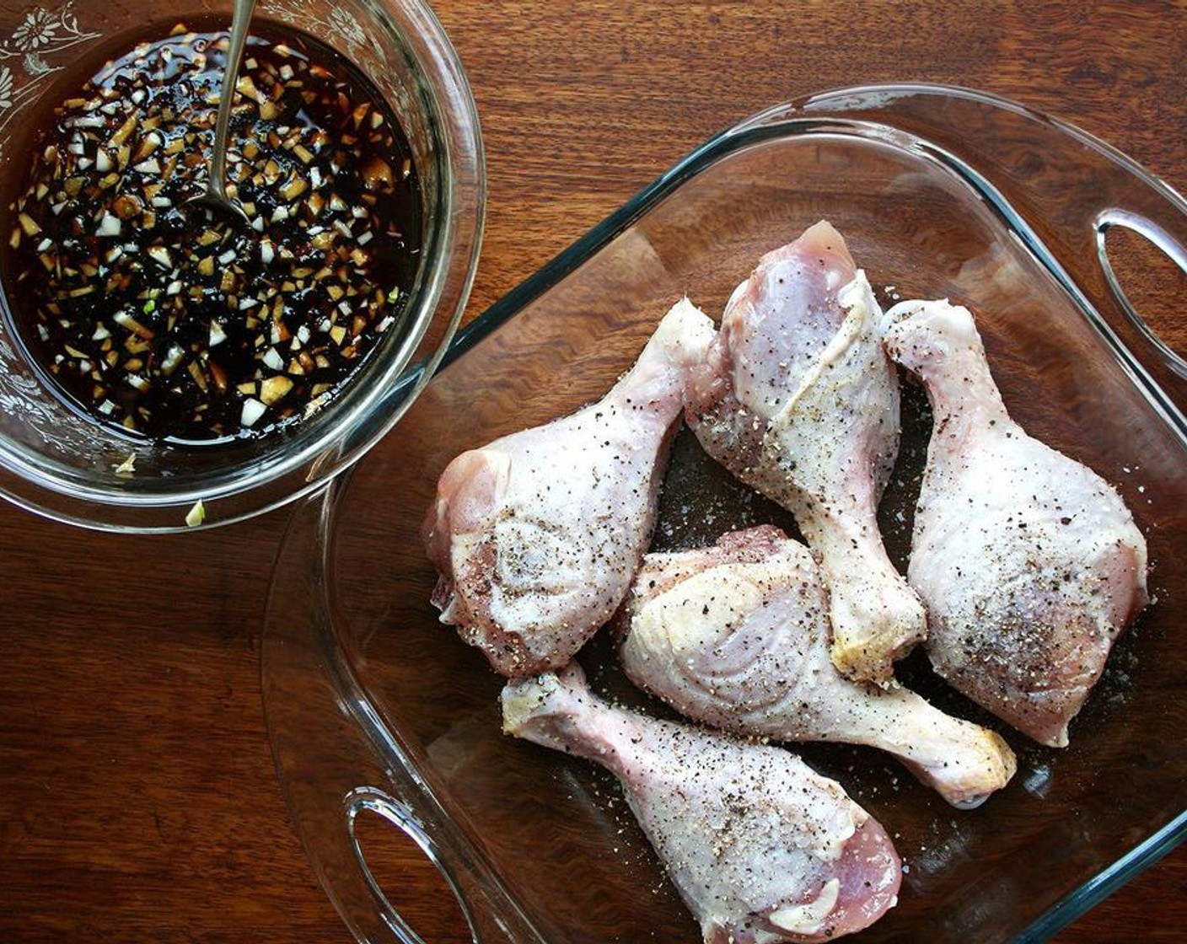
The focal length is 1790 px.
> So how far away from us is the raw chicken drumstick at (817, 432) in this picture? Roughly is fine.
Its depth is about 0.51m.
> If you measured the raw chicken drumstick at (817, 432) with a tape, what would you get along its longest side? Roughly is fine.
I'd say 0.13m.
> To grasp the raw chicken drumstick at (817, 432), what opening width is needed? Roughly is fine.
The raw chicken drumstick at (817, 432): about 0.05m.
